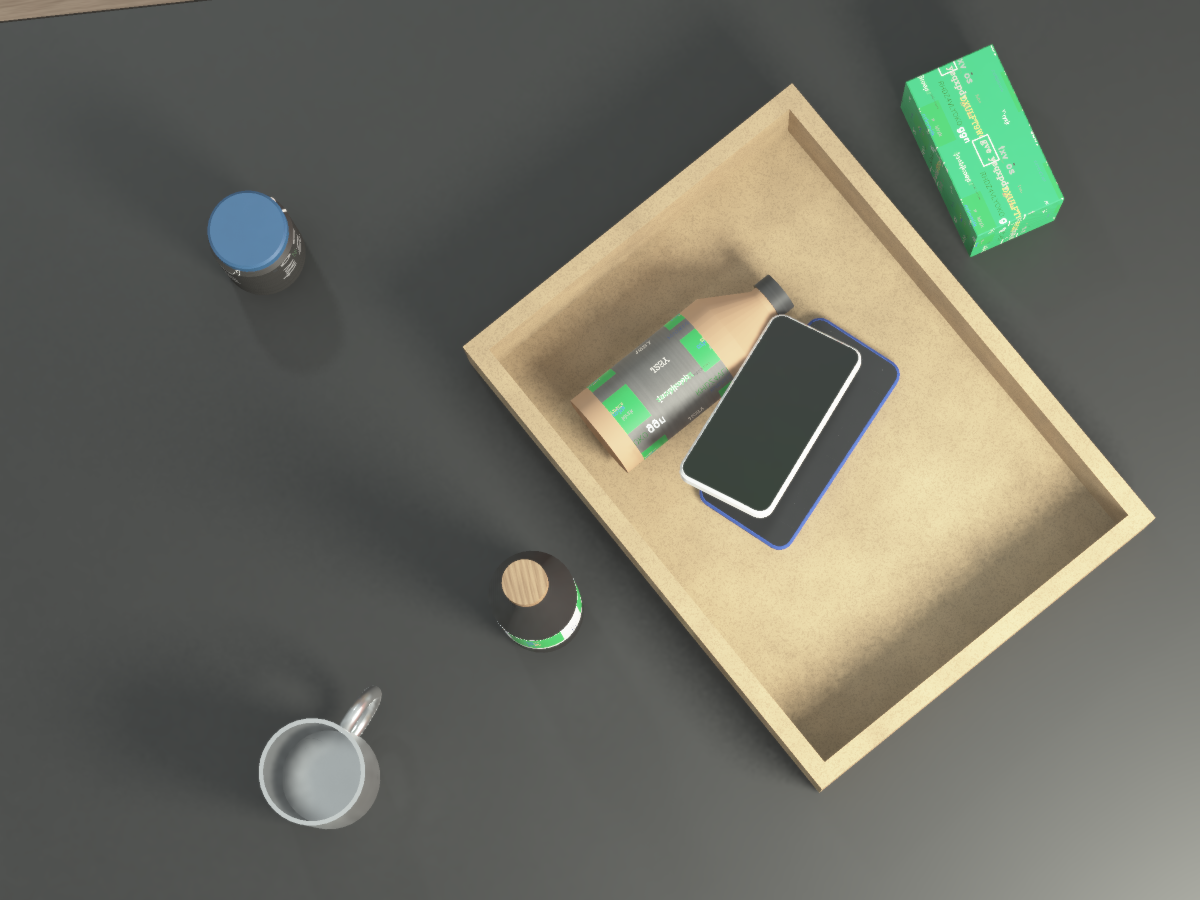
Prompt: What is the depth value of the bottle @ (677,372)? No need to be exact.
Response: 2.6 m.

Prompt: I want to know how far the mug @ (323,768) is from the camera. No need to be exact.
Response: 2.6 m.

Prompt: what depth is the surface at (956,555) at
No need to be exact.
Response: 2.6 m.

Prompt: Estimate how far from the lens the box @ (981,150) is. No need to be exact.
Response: 2.6 m.

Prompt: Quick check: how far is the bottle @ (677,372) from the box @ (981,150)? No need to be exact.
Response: 0.3 m.

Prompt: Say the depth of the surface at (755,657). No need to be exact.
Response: 2.6 m.

